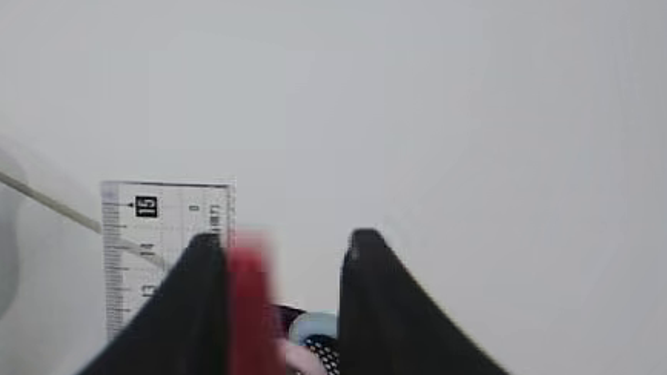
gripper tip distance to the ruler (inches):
2.3
